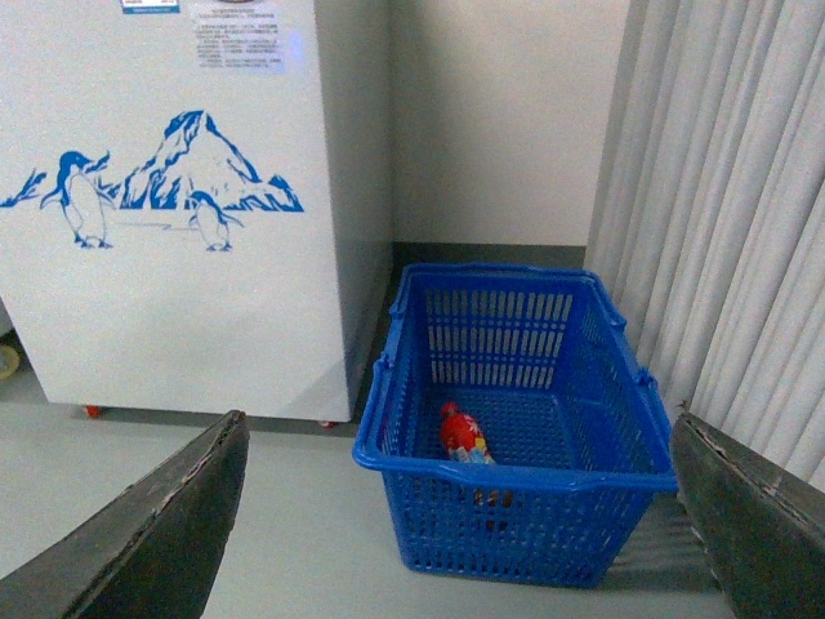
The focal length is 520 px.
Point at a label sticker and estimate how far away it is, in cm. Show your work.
Pixel: (239, 38)
Endpoints: (196, 38), (280, 38)
Span in pixels = 280 − 196 = 84 px
True span ≈ 8.6 cm
Depth = focal length × true span / span in pixels = 520 × 8.6 / 84 = 53.2 cm
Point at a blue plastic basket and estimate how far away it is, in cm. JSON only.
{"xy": [522, 344], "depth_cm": 88.1}
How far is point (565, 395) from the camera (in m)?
0.872
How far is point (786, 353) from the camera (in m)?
0.494
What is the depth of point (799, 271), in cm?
46.9
